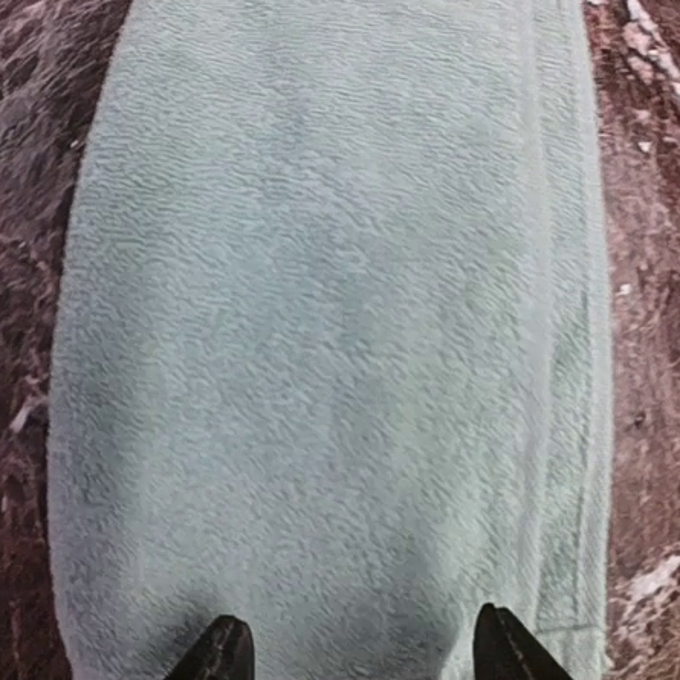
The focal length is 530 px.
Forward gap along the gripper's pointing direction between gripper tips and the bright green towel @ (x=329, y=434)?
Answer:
about 3.7 cm
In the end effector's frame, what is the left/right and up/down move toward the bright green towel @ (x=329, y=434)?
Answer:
0.8 cm left; 2.4 cm up
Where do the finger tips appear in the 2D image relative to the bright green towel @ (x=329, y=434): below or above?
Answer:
below
